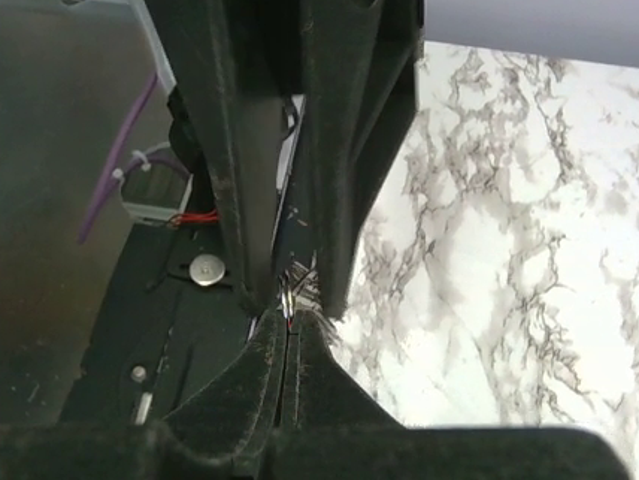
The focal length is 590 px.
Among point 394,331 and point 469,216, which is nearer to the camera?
point 394,331

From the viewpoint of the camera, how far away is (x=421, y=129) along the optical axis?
0.599 metres

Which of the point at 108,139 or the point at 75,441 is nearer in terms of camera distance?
the point at 75,441

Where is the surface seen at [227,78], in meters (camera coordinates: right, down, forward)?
(-0.021, -0.038, 0.137)

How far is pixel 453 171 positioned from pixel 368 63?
0.457 m

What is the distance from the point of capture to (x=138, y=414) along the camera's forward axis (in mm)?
432

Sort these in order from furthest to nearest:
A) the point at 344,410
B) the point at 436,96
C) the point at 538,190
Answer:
1. the point at 436,96
2. the point at 538,190
3. the point at 344,410

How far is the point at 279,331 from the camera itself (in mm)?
126

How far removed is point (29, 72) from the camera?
627 mm

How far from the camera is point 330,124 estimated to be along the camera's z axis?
0.439 feet

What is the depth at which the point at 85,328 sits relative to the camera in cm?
46.9

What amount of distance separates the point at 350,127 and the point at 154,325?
1.237 feet

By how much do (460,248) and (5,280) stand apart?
0.393 meters

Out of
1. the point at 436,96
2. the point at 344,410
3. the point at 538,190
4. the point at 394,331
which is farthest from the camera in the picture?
the point at 436,96

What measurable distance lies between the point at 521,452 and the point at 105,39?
0.715 metres

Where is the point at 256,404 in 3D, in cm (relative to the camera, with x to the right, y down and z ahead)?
(-0.9, 2.4, 8.7)

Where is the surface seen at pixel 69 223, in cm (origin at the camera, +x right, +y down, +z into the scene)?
(-22.4, -1.5, 52.3)

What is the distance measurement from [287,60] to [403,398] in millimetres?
330

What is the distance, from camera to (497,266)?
20.18 inches

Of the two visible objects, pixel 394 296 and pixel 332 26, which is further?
pixel 394 296

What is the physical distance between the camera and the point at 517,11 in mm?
664

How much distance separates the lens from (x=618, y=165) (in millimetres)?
580

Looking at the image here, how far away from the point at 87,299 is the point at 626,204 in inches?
19.49
